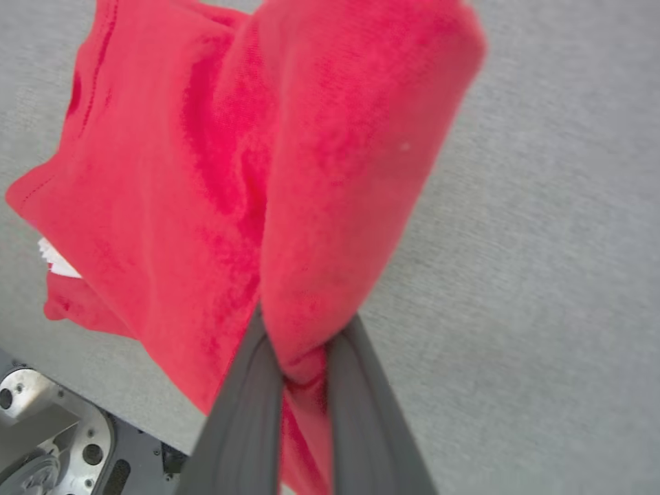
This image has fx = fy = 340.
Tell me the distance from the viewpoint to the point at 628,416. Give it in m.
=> 0.186
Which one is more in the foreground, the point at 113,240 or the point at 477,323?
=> point at 113,240
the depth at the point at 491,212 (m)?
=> 0.184
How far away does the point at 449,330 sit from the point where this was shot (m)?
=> 0.185
